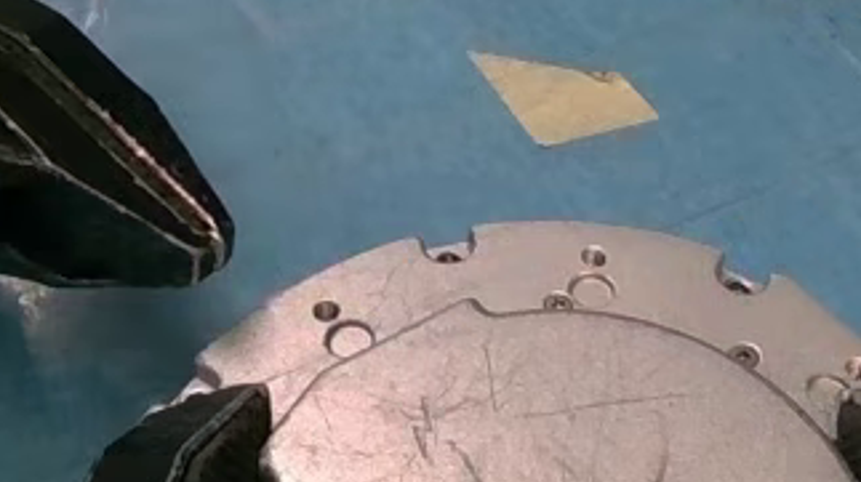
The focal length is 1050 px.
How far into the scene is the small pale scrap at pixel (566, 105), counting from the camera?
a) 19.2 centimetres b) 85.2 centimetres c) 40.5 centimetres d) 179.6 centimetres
a

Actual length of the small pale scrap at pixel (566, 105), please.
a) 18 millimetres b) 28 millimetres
b

